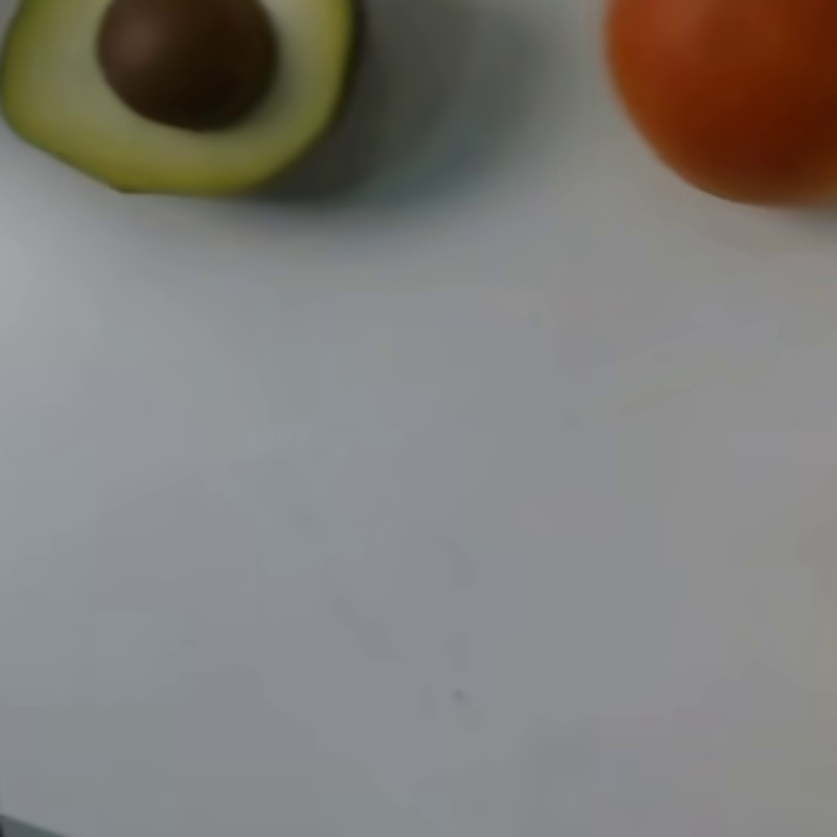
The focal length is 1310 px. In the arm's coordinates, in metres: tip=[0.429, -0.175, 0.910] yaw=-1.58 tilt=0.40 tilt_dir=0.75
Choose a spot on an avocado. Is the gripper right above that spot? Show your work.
Avocado: pixel (183, 35)
Going straight down, the gripper lands at: (672, 441)
Offset right in the picture ≈ -0.099 m
Offset up in the picture ≈ 0.087 m
Picture right, in the arm's axes = (cos(yaw), sin(yaw)) = (cos(-1.58), sin(-1.58)) = (-0.009, -1.000)
Picture up, in the arm's axes = (-sin(yaw), cos(yaw)) = (1.000, -0.009)
Move = offset right × picture right + offset up × picture up = -0.099 × (-0.009, -1.000) + 0.087 × (1.000, -0.009) = (0.088, 0.098) m
New position = tip + move = (0.429, -0.175) + (0.088, 0.098) = (0.517, -0.077) m
Length of the move = √(0.088² + 0.098²) = 0.132 m
Lined up (within 0.02 m)? 0.132 ≥ 0.02, so no
